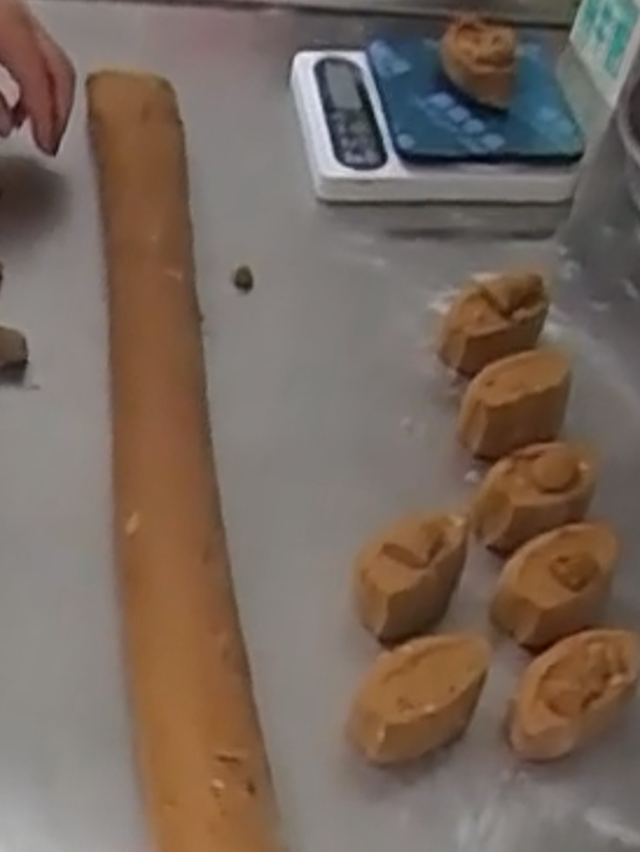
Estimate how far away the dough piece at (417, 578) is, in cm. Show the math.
Opposite edges: (410, 516), (410, 637)
Physical size ≈ 5.8 cm
Size in pixels = 637 - 516 = 121 px
Focal length ≈ 1310 px
Distance from the camera = focal length · physical size / size in pixels = 1310 · 5.8 / 121 = 62.8 cm
